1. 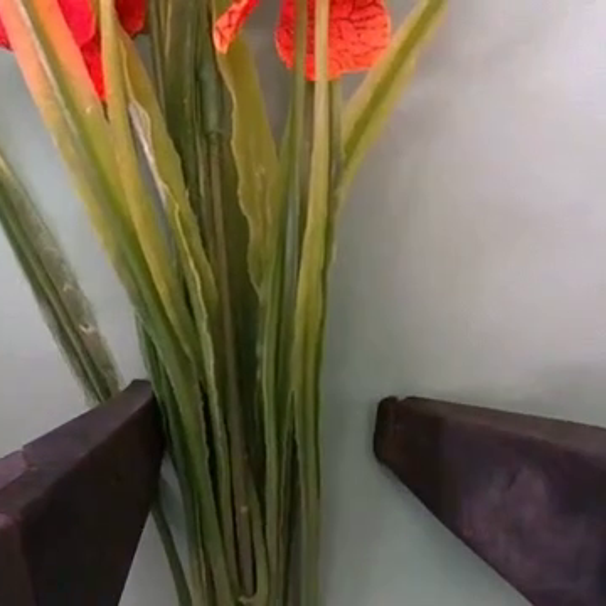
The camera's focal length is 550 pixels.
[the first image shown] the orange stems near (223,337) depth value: 95 mm
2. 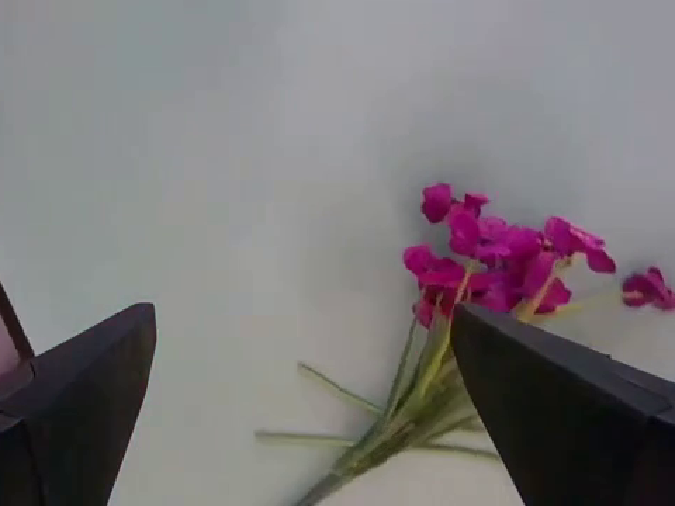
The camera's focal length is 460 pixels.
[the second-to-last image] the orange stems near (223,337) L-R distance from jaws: 20 mm left
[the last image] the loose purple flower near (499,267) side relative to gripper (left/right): right
